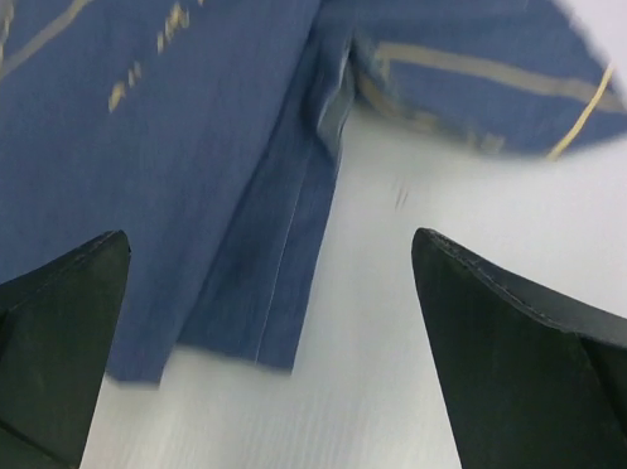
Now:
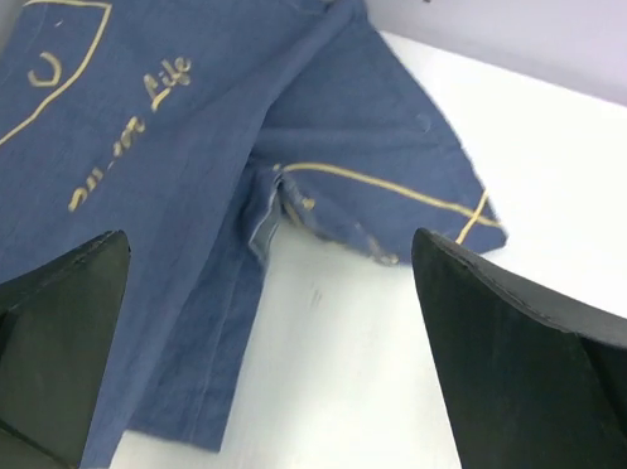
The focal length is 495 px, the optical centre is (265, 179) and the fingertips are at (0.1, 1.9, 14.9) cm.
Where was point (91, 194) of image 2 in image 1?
[132, 92]
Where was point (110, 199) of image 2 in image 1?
[152, 94]
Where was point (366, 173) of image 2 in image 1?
[455, 52]
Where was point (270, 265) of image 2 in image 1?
[343, 157]
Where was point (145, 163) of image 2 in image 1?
[190, 55]
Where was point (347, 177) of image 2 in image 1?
[430, 60]
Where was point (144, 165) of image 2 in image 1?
[189, 58]
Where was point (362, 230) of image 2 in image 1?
[453, 114]
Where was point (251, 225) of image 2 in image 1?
[317, 112]
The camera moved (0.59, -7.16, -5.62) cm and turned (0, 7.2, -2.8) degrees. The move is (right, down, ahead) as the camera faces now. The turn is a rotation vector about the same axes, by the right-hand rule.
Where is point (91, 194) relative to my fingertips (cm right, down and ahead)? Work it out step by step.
Same point in image 1: (132, 92)
Lens distortion: small
Corrected for the turn = (132, 92) rotated by (0, -7.2, 2.8) degrees = (67, 80)
Disparity in y = 80 − 194 = -114 px
Pixels from centre = 80 − 179 = -99 px
Depth = (focal length × move down − pixels from centre × move ahead) / disparity = (495 × (-7.16) − (-99) × (-5.62)) / (-114) = (-3544.2 − 556.38) / (-114) = -4100.58 / (-114) = 36.0 cm
Right of the camera = (x − centre x) × depth / focal length = (91 − 265) × 36.0 / 495 = -12.7 cm
Down from the camera = (y − centre y) × depth / focal length = (194 − 179) × 36.0 / 495 = 1.1 cm
Offset = (right, down, depth) − fingertips = (-12.7, 1.1, 36.0) − (0.1, 1.9, 14.9) = (-12.8, -0.8, 21.1) cm
Would the fingertips close on that exact spot? no
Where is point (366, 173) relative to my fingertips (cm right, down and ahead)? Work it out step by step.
Same point in image 1: (455, 52)
Lens distortion: small
Corrected for the turn = (455, 52) rotated by (0, -7.2, 2.8) degrees = (392, 65)
Disparity in y = 65 − 173 = -108 px
Pixels from centre = 65 − 179 = -114 px
Depth = (focal length × move down − pixels from centre × move ahead) / disparity = (495 × (-7.16) − (-114) × (-5.62)) / (-108) = (-3544.2 − 640.68) / (-108) = -4184.88 / (-108) = 38.7 cm
Right of the camera = (x − centre x) × depth / focal length = (366 − 265) × 38.7 / 495 = 7.9 cm
Down from the camera = (y − centre y) × depth / focal length = (173 − 179) × 38.7 / 495 = -0.5 cm
Offset = (right, down, depth) − fingertips = (7.9, -0.5, 38.7) − (0.1, 1.9, 14.9) = (7.8, -2.4, 23.8) cm
Would the fingertips close on that exact spot? no
